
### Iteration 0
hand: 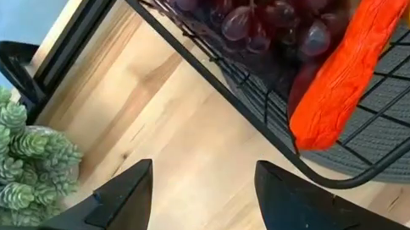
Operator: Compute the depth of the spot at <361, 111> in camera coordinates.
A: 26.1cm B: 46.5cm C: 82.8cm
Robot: A
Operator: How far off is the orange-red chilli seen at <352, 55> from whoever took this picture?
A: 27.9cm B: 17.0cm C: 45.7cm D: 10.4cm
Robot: B
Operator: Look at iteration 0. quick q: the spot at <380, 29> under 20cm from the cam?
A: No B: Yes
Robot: B

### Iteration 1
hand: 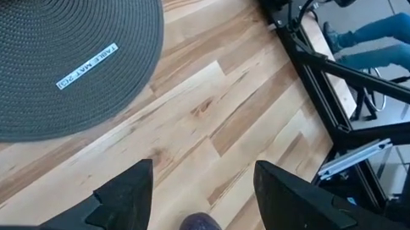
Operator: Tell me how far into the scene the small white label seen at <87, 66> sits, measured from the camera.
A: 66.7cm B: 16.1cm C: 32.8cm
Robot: C
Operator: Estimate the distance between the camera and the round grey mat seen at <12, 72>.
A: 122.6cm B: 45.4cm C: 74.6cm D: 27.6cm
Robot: D
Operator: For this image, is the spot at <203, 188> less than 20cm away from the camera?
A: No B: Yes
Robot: A
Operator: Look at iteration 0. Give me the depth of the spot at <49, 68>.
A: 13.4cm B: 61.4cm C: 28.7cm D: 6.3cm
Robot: C
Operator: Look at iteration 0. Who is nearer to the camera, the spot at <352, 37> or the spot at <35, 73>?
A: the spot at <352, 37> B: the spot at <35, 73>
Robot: A

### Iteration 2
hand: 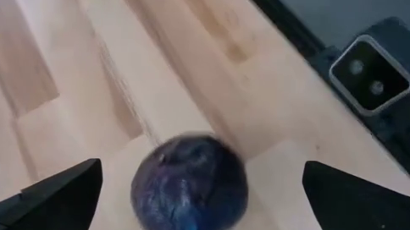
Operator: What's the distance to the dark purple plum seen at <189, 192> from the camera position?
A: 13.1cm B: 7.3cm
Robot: A
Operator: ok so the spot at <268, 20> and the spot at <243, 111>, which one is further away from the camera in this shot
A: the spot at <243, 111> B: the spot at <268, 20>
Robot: B
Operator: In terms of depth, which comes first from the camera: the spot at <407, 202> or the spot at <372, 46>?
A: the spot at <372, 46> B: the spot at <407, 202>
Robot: B

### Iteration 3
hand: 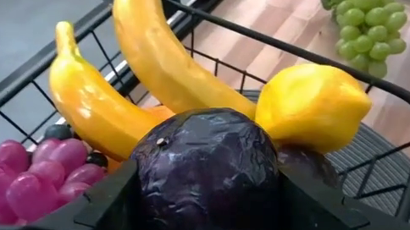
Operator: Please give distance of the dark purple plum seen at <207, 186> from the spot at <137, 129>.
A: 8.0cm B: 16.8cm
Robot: A

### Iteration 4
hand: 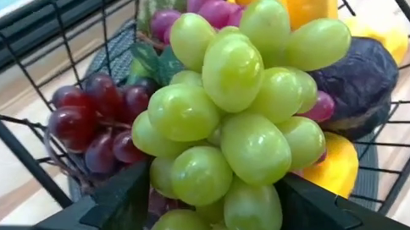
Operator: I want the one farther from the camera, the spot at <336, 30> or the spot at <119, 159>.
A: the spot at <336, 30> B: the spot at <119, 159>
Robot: B
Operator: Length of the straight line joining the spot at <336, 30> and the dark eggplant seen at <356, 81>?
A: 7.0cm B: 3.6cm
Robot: A
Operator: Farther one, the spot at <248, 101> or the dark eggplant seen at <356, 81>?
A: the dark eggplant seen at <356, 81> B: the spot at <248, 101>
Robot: A
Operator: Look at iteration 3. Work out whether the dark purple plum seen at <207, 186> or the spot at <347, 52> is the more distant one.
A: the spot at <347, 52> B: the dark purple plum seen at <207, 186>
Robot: A
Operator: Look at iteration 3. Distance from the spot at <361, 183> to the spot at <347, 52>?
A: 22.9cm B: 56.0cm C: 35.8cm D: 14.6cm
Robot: D
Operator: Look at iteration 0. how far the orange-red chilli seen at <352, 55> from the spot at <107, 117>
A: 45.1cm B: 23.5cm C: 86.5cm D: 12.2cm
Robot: B
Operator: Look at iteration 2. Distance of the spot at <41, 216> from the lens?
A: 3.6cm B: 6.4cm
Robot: B
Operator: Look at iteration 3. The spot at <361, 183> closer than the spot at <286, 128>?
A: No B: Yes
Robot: A
